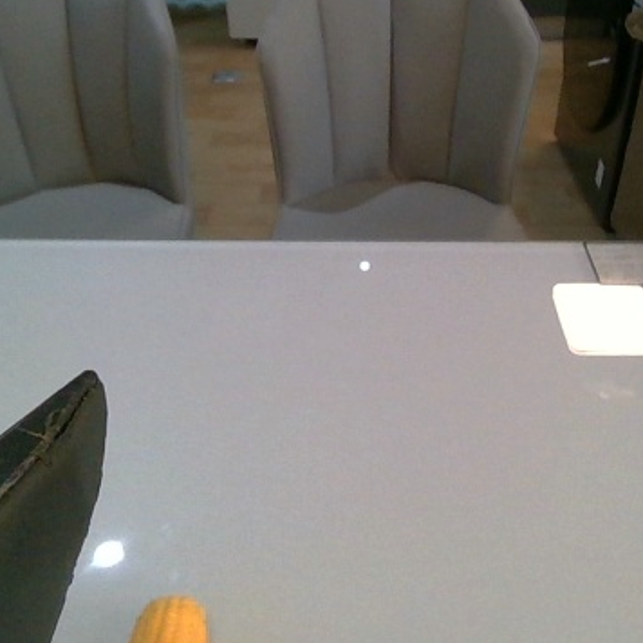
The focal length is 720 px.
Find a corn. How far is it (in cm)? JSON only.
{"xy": [170, 634], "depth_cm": 37.0}
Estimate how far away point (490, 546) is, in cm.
47.7
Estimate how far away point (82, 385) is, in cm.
9.5
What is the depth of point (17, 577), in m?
0.077
